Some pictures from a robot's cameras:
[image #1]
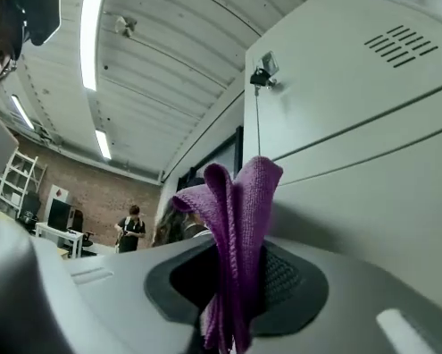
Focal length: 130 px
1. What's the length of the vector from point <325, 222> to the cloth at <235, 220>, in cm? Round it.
about 7 centimetres
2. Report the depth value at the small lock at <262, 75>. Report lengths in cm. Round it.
about 16 centimetres
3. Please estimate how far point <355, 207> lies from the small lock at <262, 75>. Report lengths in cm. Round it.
about 20 centimetres
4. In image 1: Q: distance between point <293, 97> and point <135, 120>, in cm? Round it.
about 286 centimetres
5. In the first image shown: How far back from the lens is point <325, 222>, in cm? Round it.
about 9 centimetres
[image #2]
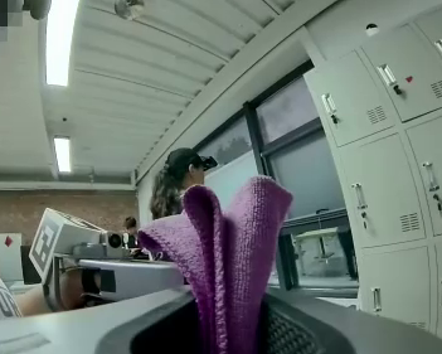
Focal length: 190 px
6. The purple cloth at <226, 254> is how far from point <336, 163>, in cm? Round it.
about 89 centimetres
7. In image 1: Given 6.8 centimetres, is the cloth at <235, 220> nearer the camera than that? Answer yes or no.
no
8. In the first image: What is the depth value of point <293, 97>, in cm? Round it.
about 15 centimetres
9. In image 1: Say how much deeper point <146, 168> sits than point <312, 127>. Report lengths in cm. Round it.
about 405 centimetres
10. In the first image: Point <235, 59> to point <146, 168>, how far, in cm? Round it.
about 405 centimetres
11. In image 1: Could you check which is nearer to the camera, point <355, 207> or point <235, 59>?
point <355, 207>
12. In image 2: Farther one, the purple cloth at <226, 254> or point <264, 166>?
point <264, 166>
